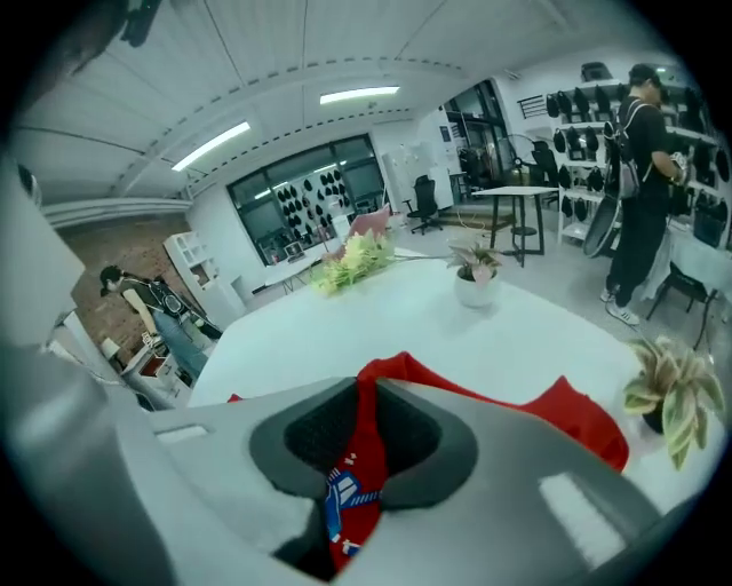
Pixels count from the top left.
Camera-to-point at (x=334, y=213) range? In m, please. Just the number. 3.52
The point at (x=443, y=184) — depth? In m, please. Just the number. 3.62
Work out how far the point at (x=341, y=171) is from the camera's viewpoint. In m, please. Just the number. 3.61
